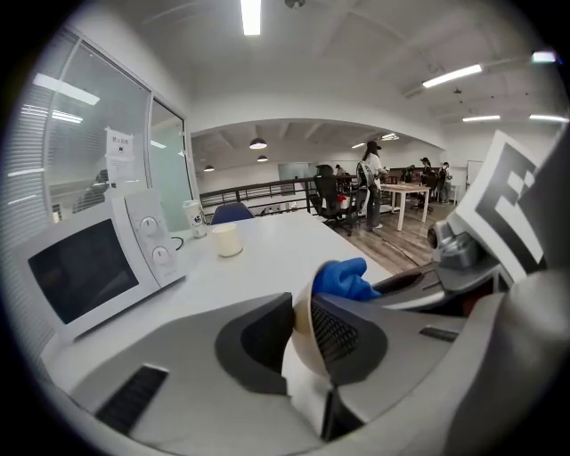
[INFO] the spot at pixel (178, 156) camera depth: 148.7 centimetres
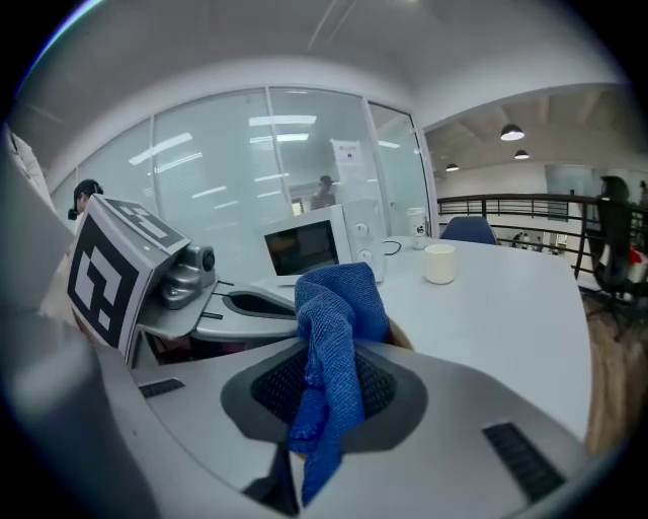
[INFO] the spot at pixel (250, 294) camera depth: 13.5 centimetres
